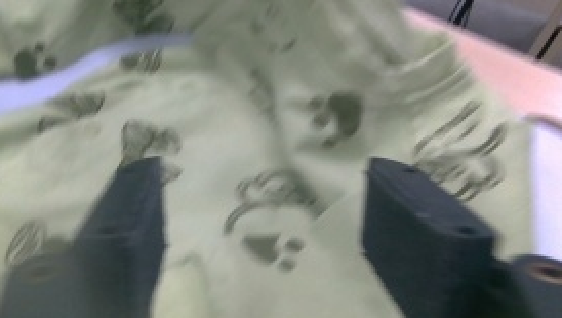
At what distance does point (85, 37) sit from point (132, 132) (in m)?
0.09

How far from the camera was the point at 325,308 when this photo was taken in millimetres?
179

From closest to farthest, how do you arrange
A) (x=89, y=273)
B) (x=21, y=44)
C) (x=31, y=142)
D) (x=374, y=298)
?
(x=89, y=273), (x=374, y=298), (x=31, y=142), (x=21, y=44)

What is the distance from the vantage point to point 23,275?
63 millimetres

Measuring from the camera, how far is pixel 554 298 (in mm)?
65

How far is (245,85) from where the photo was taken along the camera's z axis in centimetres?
25.8

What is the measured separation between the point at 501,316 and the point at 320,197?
0.477ft

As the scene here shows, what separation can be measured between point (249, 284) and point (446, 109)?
133mm

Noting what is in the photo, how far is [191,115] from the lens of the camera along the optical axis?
0.782 ft

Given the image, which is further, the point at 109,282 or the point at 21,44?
the point at 21,44

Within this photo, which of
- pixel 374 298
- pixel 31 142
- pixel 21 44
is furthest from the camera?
pixel 21 44

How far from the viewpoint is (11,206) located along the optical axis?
0.19 metres

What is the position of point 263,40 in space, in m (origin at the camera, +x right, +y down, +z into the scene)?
(-0.011, -0.067, 0.253)

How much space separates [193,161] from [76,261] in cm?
15.6

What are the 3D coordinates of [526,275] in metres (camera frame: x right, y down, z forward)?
(0.036, 0.017, 0.070)

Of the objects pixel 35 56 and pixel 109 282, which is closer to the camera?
pixel 109 282

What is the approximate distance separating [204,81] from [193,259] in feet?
0.37

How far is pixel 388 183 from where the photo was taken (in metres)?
0.09

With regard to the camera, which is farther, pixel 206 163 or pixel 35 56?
pixel 35 56

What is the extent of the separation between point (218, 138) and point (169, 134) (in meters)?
0.03

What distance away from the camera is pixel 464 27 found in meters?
1.63

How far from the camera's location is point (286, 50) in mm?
242

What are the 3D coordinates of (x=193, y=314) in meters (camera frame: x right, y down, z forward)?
(-0.034, 0.061, 0.172)
